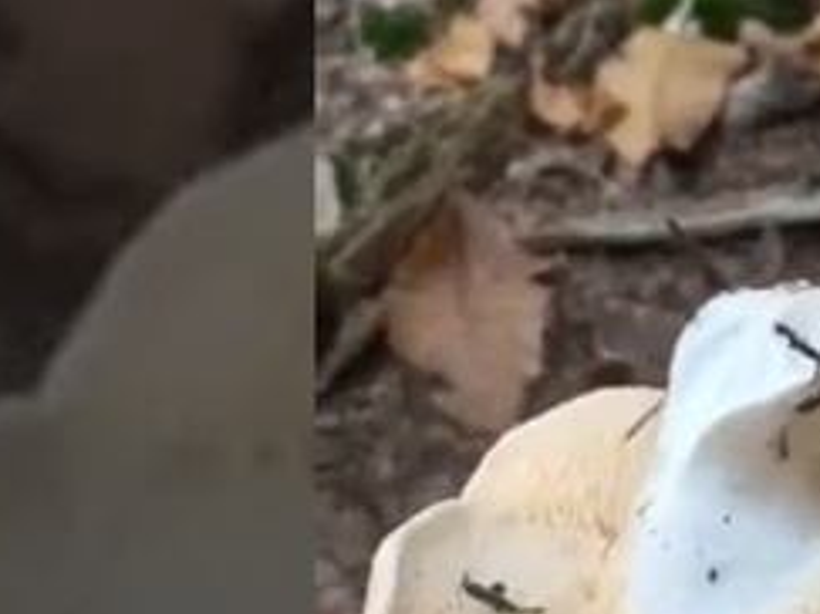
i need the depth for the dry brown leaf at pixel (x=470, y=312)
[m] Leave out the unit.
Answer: 1.38
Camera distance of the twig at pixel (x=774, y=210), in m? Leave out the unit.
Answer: 1.38
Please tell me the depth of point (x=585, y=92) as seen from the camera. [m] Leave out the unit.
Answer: 1.38
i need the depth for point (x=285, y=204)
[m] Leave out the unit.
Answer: 1.31
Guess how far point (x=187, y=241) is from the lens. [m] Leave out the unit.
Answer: 1.30
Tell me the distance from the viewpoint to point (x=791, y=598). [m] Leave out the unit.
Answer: 1.36
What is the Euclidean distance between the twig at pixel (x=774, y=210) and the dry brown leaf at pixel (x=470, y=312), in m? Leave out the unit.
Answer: 0.09
